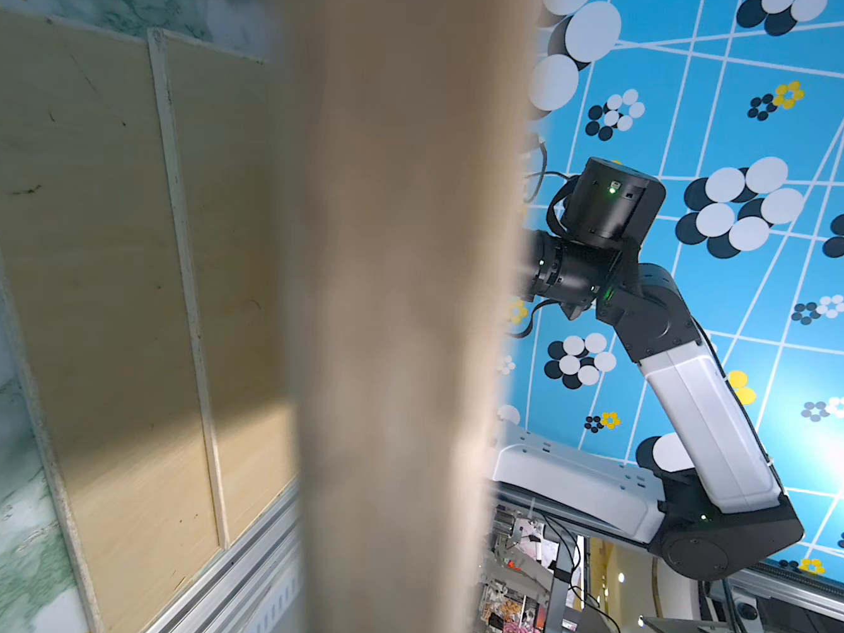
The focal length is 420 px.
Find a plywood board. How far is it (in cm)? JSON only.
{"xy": [45, 86], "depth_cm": 16.9}
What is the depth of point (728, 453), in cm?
40.2
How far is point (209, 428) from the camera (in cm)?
28.2
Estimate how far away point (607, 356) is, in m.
0.770
